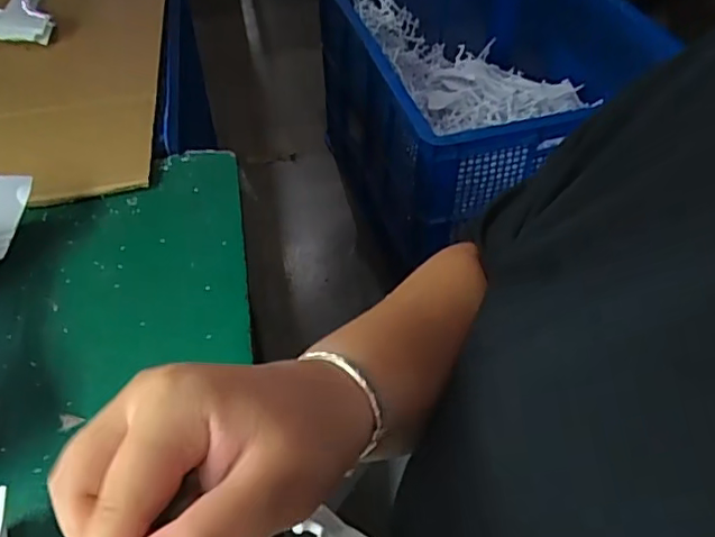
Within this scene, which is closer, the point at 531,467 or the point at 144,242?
the point at 531,467

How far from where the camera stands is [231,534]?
0.20m

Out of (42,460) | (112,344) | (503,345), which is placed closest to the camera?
(503,345)

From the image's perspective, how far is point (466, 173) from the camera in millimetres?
1194

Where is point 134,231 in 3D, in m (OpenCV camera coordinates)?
(-0.210, -0.034, 0.598)

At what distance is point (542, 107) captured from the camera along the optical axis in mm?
1470

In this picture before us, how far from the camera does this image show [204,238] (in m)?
0.59

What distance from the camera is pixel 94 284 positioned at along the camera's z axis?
0.56 meters

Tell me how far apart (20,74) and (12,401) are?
0.56 meters

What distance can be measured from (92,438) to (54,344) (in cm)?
32.8

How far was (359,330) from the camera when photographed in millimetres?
322

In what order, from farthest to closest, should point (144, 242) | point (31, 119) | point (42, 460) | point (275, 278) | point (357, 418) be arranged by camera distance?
point (275, 278)
point (31, 119)
point (144, 242)
point (42, 460)
point (357, 418)

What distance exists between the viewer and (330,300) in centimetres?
149.6

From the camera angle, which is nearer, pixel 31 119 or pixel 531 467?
pixel 531 467

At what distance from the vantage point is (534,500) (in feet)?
1.06

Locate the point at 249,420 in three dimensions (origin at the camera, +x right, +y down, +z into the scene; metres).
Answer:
(-0.038, 0.053, 0.224)

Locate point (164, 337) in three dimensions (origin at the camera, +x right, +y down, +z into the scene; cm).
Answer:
(-15.8, 5.7, 52.2)

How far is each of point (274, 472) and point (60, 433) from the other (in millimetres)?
316

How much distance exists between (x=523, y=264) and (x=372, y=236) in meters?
1.27

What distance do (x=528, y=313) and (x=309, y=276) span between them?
4.135ft

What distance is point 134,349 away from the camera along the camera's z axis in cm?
51.3

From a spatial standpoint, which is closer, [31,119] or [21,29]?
[31,119]

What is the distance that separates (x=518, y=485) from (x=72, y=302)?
396 mm
